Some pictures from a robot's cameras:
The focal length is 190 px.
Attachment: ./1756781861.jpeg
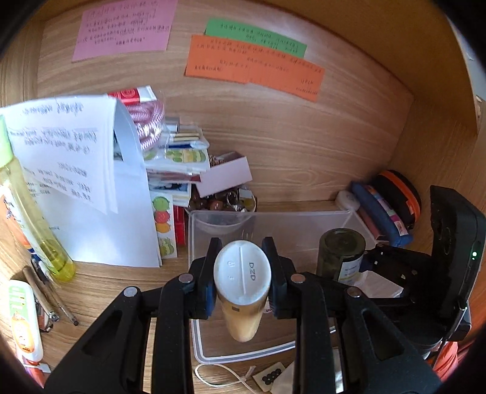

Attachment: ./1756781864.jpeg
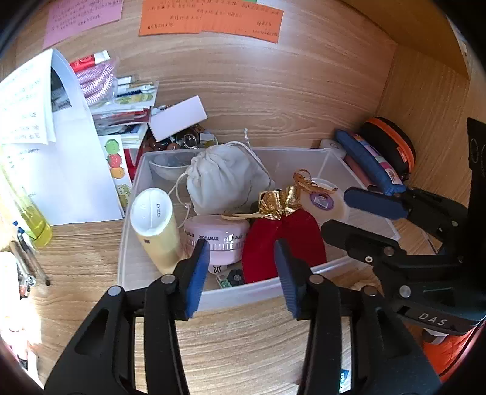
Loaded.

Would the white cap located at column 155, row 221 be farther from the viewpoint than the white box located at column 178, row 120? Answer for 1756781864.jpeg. No
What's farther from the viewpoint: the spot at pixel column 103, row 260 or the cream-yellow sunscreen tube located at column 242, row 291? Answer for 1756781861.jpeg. The farther one is the spot at pixel column 103, row 260.
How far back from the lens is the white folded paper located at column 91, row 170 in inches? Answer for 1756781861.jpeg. The camera is 3.0 inches from the white folded paper located at column 91, row 170.
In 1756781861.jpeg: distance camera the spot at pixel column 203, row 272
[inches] It's 3.2 inches away.
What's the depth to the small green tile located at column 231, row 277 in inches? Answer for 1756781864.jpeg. Somewhere near 6.4 inches.
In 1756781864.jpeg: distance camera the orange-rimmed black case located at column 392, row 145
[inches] Close to 11.0 inches.
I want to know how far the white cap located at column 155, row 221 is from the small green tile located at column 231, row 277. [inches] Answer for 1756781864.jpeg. 3.9 inches or so.
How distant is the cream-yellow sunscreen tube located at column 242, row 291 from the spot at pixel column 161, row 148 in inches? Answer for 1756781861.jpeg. 6.1 inches or so.
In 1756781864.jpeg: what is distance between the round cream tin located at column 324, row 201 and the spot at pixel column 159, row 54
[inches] Approximately 11.1 inches.
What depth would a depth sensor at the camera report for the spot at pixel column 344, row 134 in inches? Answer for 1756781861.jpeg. The depth is 12.7 inches.
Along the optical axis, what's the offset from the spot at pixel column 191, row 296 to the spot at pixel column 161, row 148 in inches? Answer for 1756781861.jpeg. by 4.0 inches
